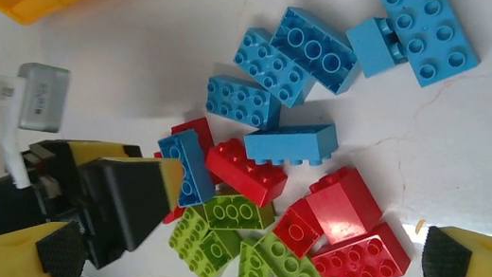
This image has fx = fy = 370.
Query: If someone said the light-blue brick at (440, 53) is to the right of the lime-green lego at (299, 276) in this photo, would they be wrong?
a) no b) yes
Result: a) no
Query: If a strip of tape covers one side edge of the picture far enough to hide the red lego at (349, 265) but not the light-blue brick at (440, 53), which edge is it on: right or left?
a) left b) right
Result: a) left
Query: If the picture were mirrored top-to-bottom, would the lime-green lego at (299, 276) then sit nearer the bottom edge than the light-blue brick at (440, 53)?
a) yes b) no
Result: b) no
